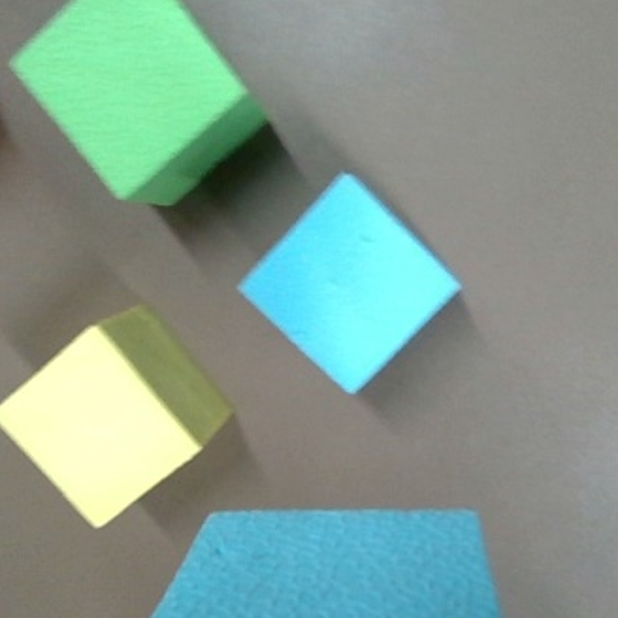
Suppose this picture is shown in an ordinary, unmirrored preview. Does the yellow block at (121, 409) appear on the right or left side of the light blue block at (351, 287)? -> Left
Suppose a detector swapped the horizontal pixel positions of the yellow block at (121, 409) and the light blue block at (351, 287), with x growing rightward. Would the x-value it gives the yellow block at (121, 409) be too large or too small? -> Too large
